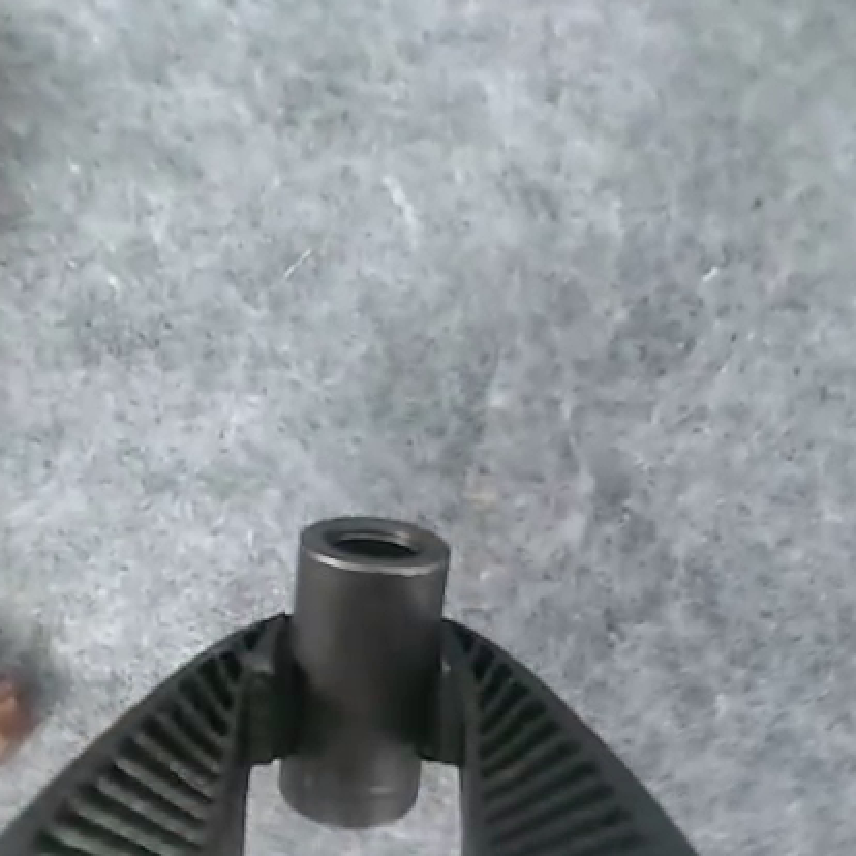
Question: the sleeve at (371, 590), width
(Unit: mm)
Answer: 19 millimeters

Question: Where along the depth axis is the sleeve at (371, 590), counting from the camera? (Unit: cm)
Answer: 11.5 centimeters

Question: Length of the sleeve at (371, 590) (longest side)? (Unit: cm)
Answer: 4.1 centimeters

